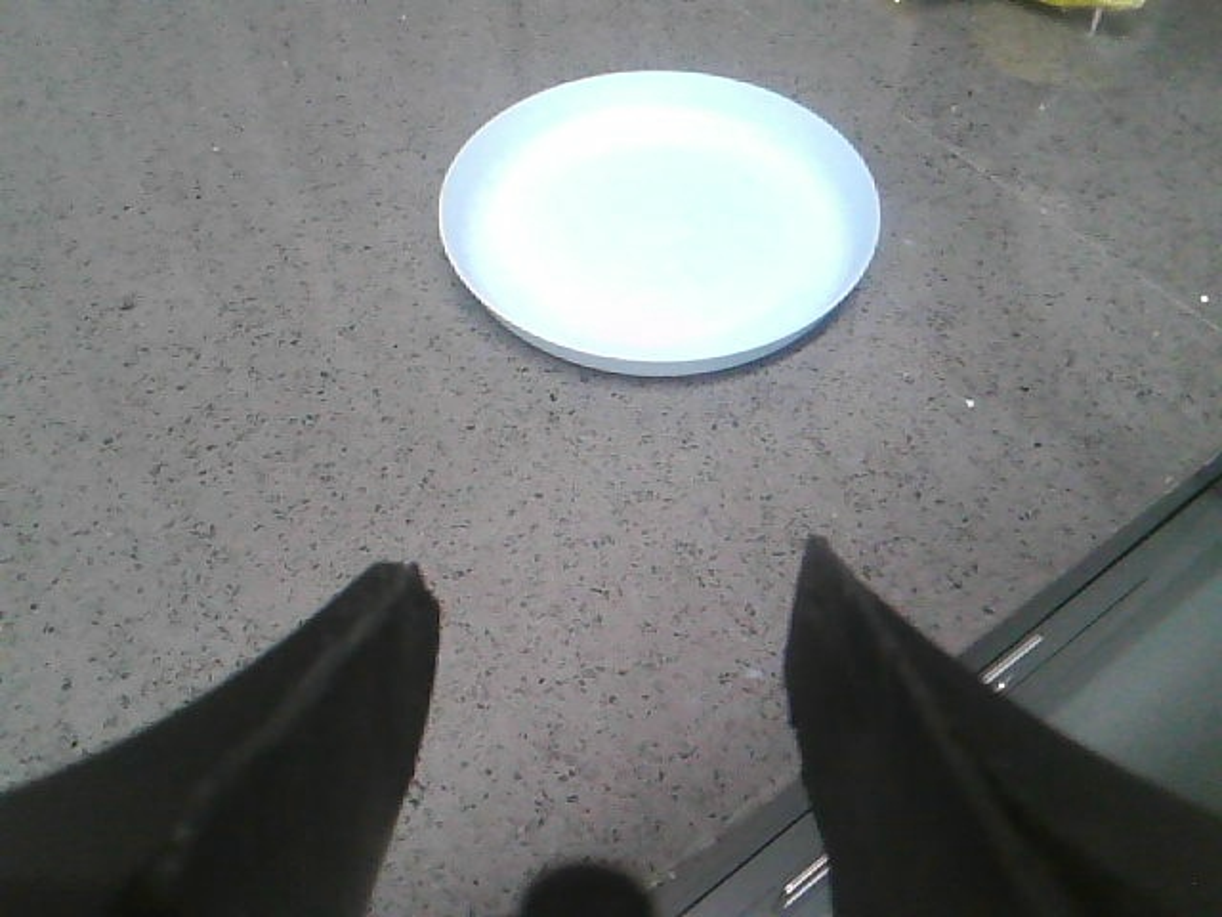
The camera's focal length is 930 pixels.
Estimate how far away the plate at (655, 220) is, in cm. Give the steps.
Physical size ≈ 17.9 cm
Opposite edges: (440, 223), (879, 223)
Size in pixels = 879 − 440 = 439 px
Distance = focal length × physical size / size in pixels = 930 × 17.9 / 439 = 37.9 cm
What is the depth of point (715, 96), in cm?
44.1
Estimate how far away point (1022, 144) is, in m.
0.44
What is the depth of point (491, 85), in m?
0.48
